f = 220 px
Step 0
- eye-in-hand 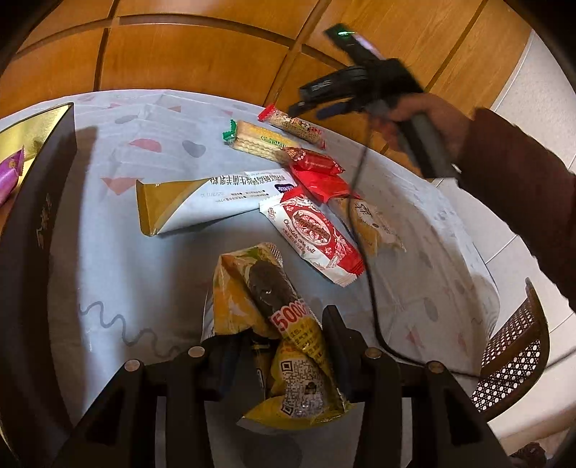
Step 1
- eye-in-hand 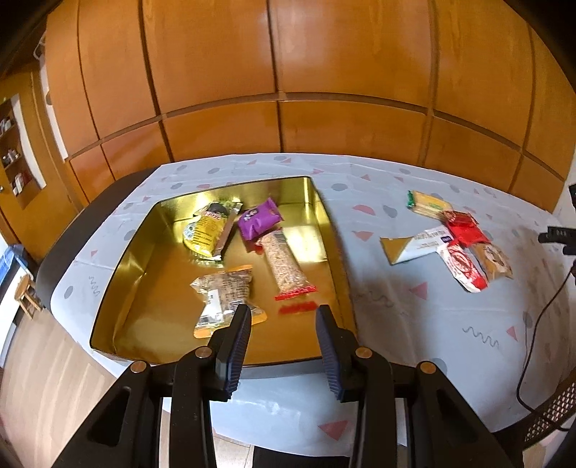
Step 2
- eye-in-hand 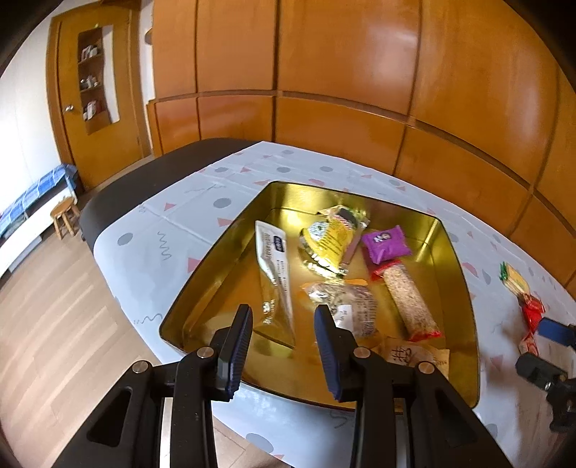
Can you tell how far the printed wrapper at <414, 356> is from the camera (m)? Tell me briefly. Maybe 0.156 meters.
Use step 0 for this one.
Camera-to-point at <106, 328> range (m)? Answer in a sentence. It's about 0.076 meters away.
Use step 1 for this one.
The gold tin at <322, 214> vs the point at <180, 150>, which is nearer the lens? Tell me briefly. The gold tin at <322, 214>, I think.
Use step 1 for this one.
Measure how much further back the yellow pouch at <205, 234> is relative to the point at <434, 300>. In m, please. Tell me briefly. 0.072 meters farther.
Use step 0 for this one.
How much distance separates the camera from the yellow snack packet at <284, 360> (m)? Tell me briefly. About 0.081 meters from the camera.
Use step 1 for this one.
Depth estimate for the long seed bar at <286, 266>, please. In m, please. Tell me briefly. Depth: 0.241 meters.
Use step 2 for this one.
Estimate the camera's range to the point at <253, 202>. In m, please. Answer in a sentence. It's roughly 0.284 meters from the lens.
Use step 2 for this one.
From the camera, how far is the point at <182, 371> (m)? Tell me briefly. Depth: 0.063 meters.
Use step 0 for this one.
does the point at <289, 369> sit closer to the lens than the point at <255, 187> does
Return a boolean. true
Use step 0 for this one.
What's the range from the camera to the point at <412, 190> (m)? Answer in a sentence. The depth is 0.477 meters.
